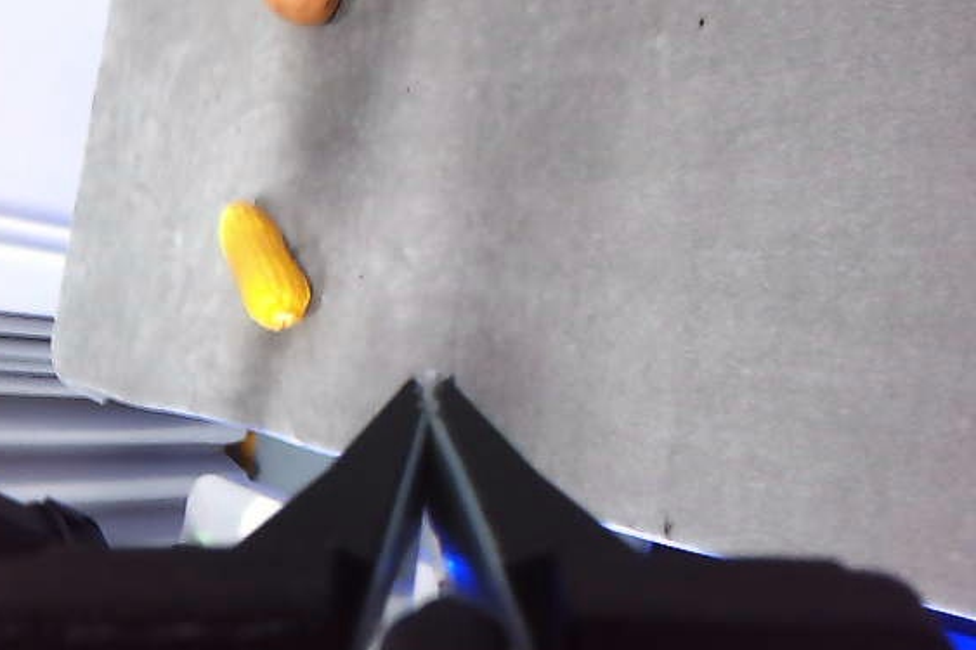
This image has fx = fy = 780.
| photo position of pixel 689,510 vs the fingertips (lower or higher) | lower |
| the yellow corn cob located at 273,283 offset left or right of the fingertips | left by 11.6 cm |
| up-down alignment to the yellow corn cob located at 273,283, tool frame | down by 15.8 cm |
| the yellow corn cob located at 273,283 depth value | 56.6 cm |
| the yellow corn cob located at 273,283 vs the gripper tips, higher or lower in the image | higher |
